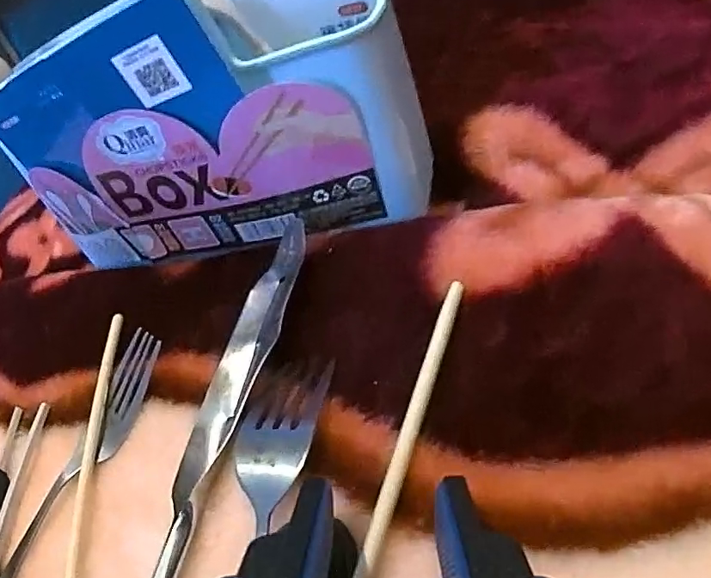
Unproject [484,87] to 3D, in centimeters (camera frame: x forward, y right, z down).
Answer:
(24.9, 6.4, -10.4)

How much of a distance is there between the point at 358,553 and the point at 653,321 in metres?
0.106

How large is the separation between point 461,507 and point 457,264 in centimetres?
9.2

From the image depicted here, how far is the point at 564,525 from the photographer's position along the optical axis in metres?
0.110

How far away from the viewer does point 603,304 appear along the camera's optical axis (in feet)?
0.476

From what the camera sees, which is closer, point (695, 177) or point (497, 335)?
point (497, 335)

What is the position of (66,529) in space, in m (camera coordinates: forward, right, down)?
(0.157, -0.107, 0.083)

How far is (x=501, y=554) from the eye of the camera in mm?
83

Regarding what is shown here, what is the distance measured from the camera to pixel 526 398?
5.32 inches

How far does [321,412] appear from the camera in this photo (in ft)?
0.507

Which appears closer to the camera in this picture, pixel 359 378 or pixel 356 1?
pixel 359 378

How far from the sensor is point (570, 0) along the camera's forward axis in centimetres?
30.1

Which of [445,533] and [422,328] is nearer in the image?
[445,533]

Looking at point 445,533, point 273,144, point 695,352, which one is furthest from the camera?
point 273,144

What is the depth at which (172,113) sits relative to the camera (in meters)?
0.168

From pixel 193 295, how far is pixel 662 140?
0.212 metres

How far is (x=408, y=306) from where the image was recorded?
170 mm

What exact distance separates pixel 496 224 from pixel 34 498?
0.207 m

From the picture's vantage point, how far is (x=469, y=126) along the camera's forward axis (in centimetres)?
23.6

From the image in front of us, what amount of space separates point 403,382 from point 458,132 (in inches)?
5.38

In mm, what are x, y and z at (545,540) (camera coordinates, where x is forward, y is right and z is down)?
(109, 45, 59)

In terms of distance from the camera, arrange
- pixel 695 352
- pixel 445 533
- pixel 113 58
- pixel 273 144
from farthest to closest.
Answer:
pixel 273 144 > pixel 113 58 > pixel 695 352 > pixel 445 533

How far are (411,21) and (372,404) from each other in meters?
0.296
